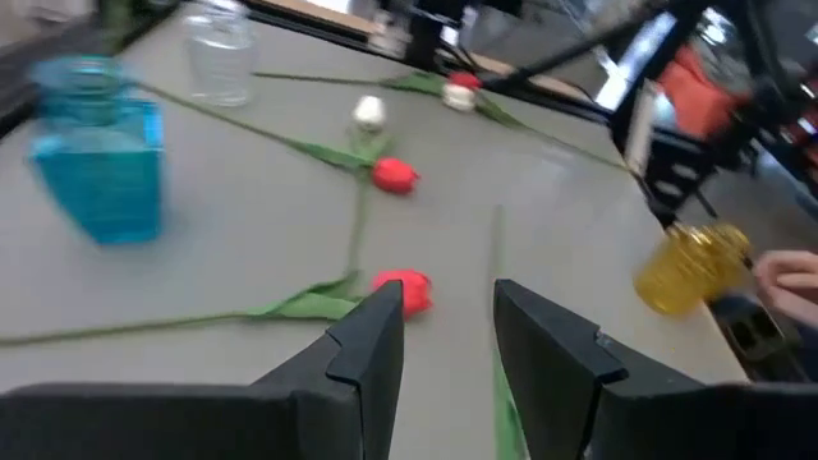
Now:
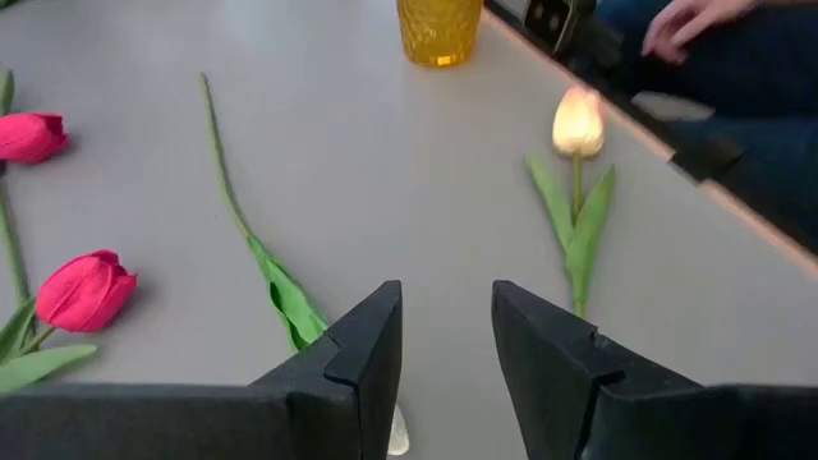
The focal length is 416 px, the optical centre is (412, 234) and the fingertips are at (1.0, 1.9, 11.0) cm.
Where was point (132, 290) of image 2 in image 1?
[424, 309]
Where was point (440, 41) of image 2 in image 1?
[668, 294]
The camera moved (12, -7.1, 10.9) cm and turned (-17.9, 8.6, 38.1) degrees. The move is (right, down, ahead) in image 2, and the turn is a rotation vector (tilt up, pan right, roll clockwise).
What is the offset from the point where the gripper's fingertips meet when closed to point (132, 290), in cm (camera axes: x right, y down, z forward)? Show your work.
Same point in image 1: (424, 309)
Lens distortion: small
Without the rotation = (424, 309) rotated by (17.9, -8.6, -38.1) degrees = (367, 184)
Shift in x = 367 - 132 = 235 px
Pixels from centre = 367 - 412 = -45 px
Depth = (focal length * move right - pixels from centre * move ahead) / shift = (416 * 12 - (-45) * 10.9) / 235 = (4992 - (-490.5)) / 235 = 5482.5 / 235 = 23.3 cm
Right of the camera ~ -15.9 cm
Down from the camera ~ 3.2 cm
From the fingertips = (right, down, depth) - fingertips = (-15.9, 3.2, 23.3) - (1.0, 1.9, 11.0) = (-16.9, 1.3, 12.3) cm
Is that point where the fingertips would close? no
